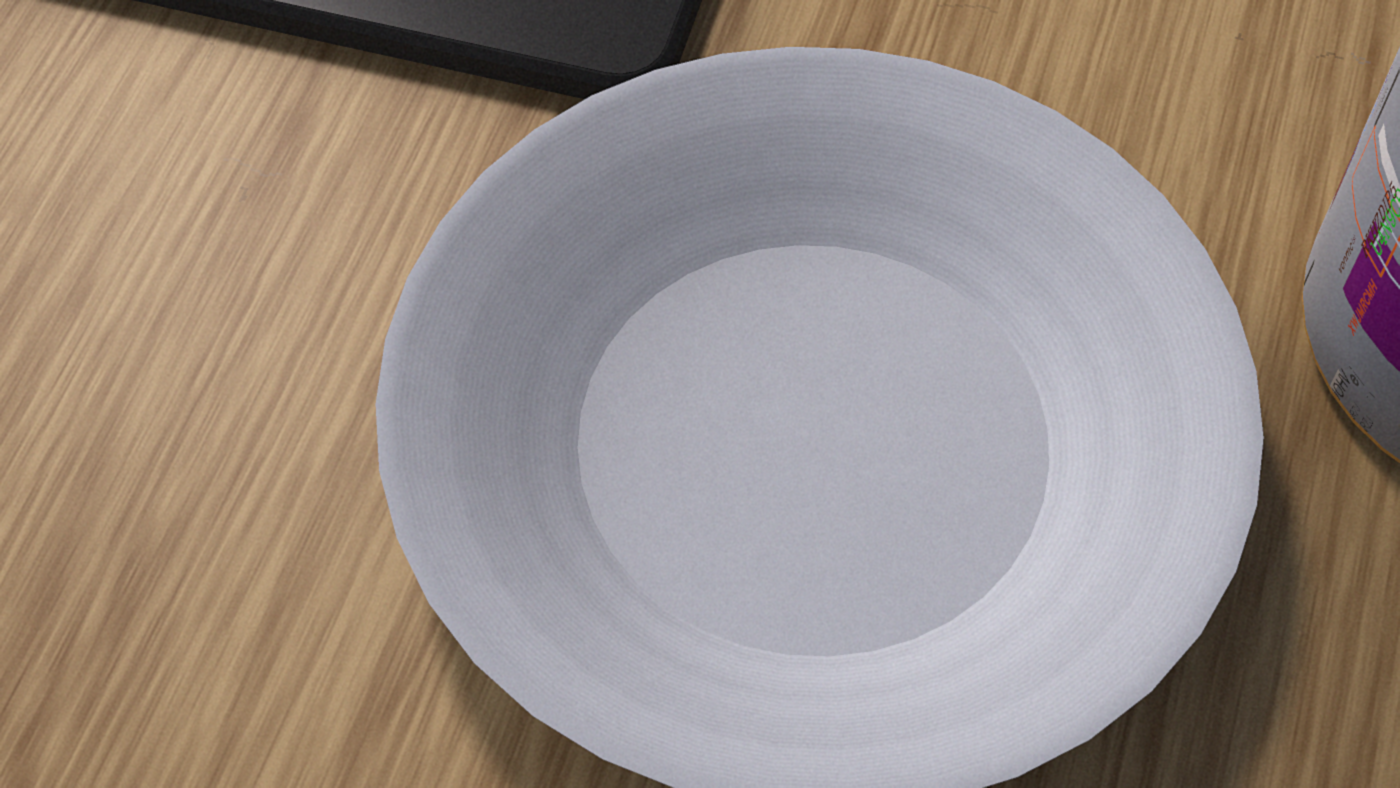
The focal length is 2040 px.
Operator: What is the direct line distance between the plate @ [819, 426] and the spot at pixel [1107, 568]? Round it. Answer in a sentence.
Robot: Measured in 3D, the distance from the plate @ [819, 426] to the spot at pixel [1107, 568] is 5 cm.
Operator: What is the direct line distance between the spot at pixel [567, 527] and the spot at pixel [514, 199]? Round it. Answer in a sentence.
Robot: Measured in 3D, the distance from the spot at pixel [567, 527] to the spot at pixel [514, 199] is 6 cm.
Operator: What is the direct line distance between the spot at pixel [877, 293] and the spot at pixel [764, 711]? Round it. Answer in a sentence.
Robot: Measured in 3D, the distance from the spot at pixel [877, 293] to the spot at pixel [764, 711] is 8 cm.
Operator: What is the direct line distance between the spot at pixel [383, 724] and the spot at pixel [451, 360]? Round it. Answer in a sentence.
Robot: Measured in 3D, the distance from the spot at pixel [383, 724] to the spot at pixel [451, 360] is 6 cm.
Operator: Depth to the spot at pixel [514, 199], please. Round it. Answer in a sentence.
Robot: The distance from the camera to the spot at pixel [514, 199] is 35 cm.
Operator: Estimate how far from the lens the spot at pixel [877, 293] is. Round it. Answer in a sentence.
Robot: The distance between the lens and the spot at pixel [877, 293] is 35 cm.
Operator: Along the viewing direction, how far away is the plate @ [819, 426]? Round it. Answer in a sentence.
Robot: The photo places the plate @ [819, 426] at a depth of 34 cm.
Operator: how far away is the spot at pixel [567, 527] from the camera in this shot
Round it. Answer in a sentence.
Robot: From the lens, the spot at pixel [567, 527] is about 33 cm away.
